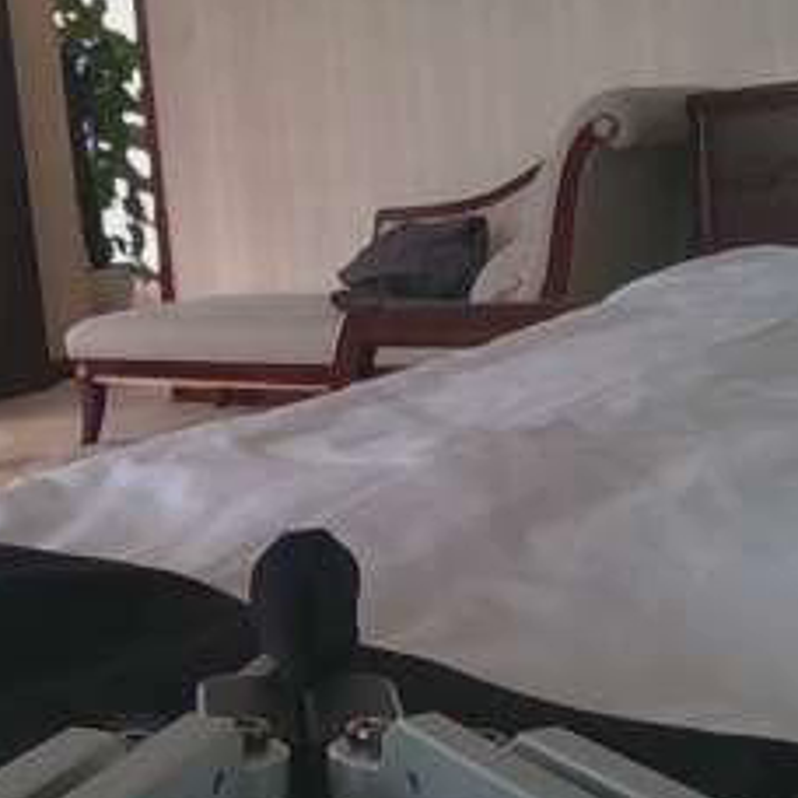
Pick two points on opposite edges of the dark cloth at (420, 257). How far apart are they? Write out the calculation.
Physical span ≈ 36.0 cm
Edges: (355, 257), (484, 257)
Apparent span = 484 - 355 = 129 px
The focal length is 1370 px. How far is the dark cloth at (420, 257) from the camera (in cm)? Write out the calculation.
Depth = focal length · physical span / apparent span = 1370 · 36.0 / 129 = 382.3 cm
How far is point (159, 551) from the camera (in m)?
0.668
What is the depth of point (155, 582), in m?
0.525
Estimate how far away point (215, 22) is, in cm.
466.8
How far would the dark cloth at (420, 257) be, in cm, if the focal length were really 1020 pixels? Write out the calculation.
Depth = focal length · physical span / apparent span = 1020 · 36.0 / 129 = 284.7 cm
